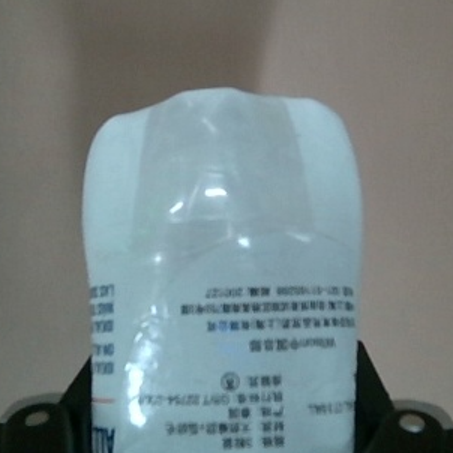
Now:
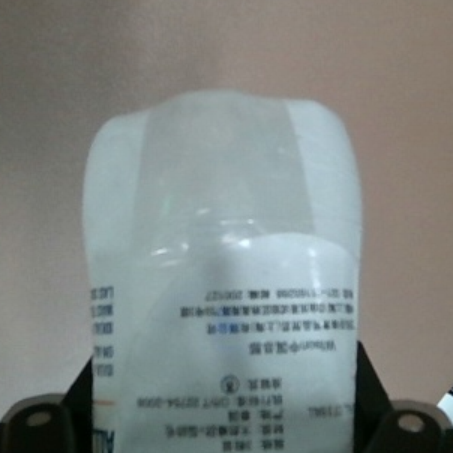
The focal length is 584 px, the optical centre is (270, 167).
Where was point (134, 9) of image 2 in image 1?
hidden
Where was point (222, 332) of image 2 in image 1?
moved
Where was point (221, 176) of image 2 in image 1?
moved
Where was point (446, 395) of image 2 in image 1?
out of view
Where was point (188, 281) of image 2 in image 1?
moved
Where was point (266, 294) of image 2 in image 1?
moved
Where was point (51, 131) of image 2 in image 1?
hidden
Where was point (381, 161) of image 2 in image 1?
out of view
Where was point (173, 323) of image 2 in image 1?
moved
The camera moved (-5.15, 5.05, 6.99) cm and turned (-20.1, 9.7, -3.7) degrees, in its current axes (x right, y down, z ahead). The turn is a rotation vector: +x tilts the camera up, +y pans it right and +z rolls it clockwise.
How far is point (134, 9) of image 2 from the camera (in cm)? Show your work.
In image 1: hidden, so can't triangulate
Estimated depth ≈ 23.6 cm
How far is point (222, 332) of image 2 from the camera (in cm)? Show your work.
In image 1: it moved, so can't triangulate
Estimated depth ≈ 10.8 cm
